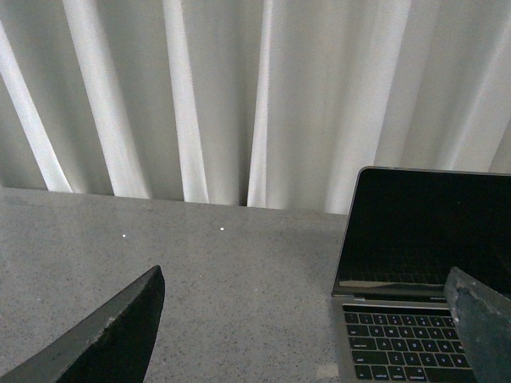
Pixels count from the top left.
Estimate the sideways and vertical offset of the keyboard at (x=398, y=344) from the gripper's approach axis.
Shift 148 mm right and 280 mm down.
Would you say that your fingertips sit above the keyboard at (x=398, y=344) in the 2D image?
Yes.
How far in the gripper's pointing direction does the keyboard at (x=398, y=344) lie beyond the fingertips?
194 mm along the approach axis.
